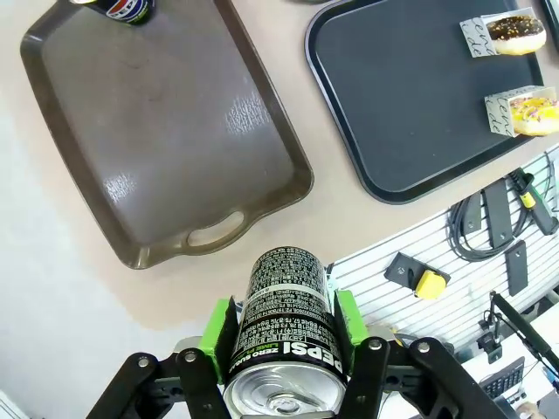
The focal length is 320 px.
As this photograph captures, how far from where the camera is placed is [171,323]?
476mm

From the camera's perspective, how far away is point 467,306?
2.188 ft

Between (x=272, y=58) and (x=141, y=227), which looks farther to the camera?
(x=141, y=227)

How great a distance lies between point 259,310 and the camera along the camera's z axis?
0.442ft

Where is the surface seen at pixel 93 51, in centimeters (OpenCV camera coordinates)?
(-24.0, -21.0, 32.3)

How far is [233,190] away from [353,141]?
6.31 inches

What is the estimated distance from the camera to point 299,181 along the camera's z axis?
0.384m

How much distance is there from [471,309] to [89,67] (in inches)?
36.00

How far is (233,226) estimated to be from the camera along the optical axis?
40.2 centimetres

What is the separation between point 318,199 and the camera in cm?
40.1

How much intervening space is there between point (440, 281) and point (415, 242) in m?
0.107

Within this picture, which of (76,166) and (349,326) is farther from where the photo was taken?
(76,166)

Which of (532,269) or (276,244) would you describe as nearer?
(276,244)

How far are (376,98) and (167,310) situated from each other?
0.431 m

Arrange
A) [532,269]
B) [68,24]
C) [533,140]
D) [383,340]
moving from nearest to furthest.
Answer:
[383,340] < [68,24] < [533,140] < [532,269]

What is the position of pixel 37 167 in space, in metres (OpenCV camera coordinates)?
(-0.365, -0.070, 0.375)

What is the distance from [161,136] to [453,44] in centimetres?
39.7

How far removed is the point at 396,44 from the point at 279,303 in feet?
1.133

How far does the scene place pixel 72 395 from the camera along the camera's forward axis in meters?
0.629

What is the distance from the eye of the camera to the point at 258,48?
1.098ft

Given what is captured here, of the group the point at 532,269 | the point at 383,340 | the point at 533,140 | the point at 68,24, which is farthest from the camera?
the point at 532,269

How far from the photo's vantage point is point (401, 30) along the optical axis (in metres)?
0.325

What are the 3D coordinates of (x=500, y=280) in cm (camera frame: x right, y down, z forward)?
(55.4, 16.7, 64.4)
